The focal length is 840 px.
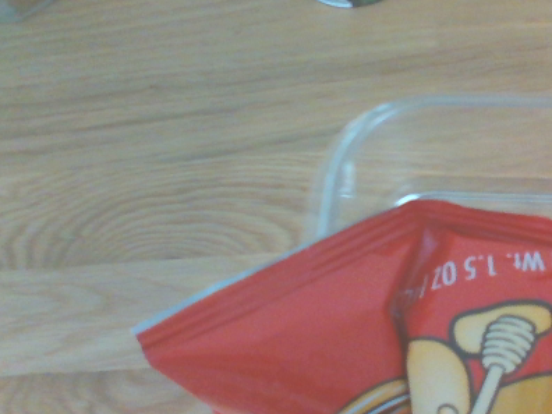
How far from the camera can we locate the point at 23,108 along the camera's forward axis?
0.444 m

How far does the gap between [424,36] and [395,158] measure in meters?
0.065

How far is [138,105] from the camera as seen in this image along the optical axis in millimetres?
432

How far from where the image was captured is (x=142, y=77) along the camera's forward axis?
1.430 ft

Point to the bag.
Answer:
(485,360)

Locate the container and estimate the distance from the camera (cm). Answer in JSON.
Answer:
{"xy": [338, 158], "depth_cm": 40.3}

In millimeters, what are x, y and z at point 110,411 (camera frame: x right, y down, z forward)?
(-74, 92, 390)

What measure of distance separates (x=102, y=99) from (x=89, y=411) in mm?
154

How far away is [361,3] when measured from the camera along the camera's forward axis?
419mm

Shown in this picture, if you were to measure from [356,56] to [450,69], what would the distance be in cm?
4.7

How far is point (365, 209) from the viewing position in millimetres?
394

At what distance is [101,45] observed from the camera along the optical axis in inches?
17.56

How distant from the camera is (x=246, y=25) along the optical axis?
1.419 feet

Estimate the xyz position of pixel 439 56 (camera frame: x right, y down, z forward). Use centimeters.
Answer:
(8.0, -7.4, 40.8)

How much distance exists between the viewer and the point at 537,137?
0.388 m

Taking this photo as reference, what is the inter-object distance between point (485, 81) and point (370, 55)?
0.190ft
